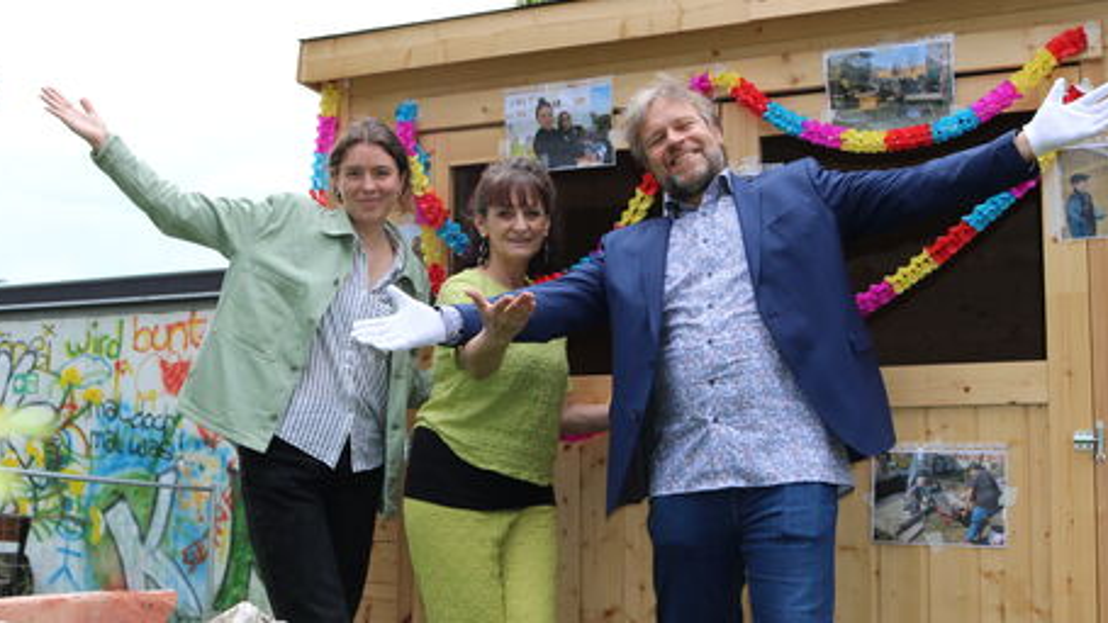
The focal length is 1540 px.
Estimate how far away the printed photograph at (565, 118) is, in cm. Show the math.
Endpoints: (504, 124), (612, 124)
Real span ≈ 32.8 cm
Apparent span = 612 - 504 = 108 px
Depth = focal length * real span / apparent span = 1540 * 32.8 / 108 = 467.7 cm
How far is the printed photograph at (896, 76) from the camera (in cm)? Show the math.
Endpoints: (826, 94), (954, 76)
Real span ≈ 35.1 cm
Apparent span = sqrt((954 - 826)^2 + (94 - 76)^2) = 129 px
Depth = focal length * real span / apparent span = 1540 * 35.1 / 129 = 419.0 cm
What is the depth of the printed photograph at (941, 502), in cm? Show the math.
Endpoints: (872, 494), (1012, 495)
Real span ≈ 36.0 cm
Apparent span = sqrt((1012 - 872)^2 + (495 - 494)^2) = 140 px
Depth = focal length * real span / apparent span = 1540 * 36.0 / 140 = 396.0 cm
